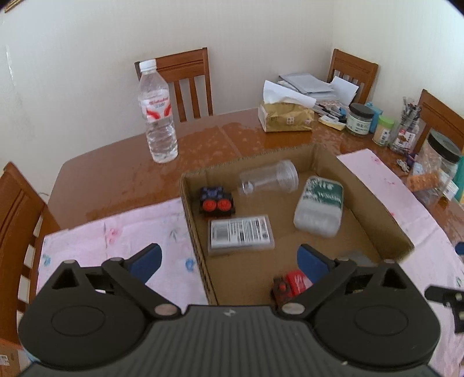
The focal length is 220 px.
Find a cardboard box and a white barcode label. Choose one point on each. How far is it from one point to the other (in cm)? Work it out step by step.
Cardboard box: pixel (239, 278), depth ≈ 25.3 cm
White barcode label: pixel (242, 230), depth ≈ 28.8 cm
Difference across the image ≈ 5.5 cm
Depth difference = 28.8 - 25.3 = 3.5 cm
Distance = sqrt(difference across the image^2 + depth difference^2) = sqrt(5.5^2 + 3.5^2) = 6.5 cm
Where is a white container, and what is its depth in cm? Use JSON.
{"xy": [319, 207], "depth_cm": 26.5}
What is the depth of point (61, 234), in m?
0.316
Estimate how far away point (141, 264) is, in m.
0.108
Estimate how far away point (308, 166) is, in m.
0.386
